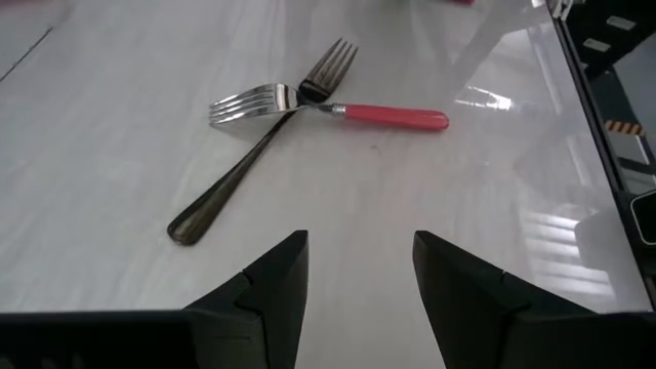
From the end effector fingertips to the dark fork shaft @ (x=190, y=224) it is 135 mm.
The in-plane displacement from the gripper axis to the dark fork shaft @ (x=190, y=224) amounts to 97 mm to the left and 35 mm down.
